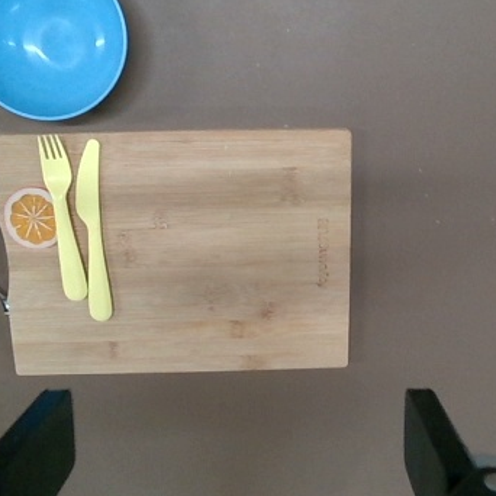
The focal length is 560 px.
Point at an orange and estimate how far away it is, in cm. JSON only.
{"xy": [28, 211], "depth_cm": 51.8}
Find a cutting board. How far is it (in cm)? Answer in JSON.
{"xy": [228, 222], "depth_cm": 52.9}
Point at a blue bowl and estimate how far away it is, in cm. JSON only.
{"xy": [41, 19], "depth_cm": 49.1}
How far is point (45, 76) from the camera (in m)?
0.498
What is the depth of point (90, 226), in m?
0.523
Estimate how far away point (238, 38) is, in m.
0.510
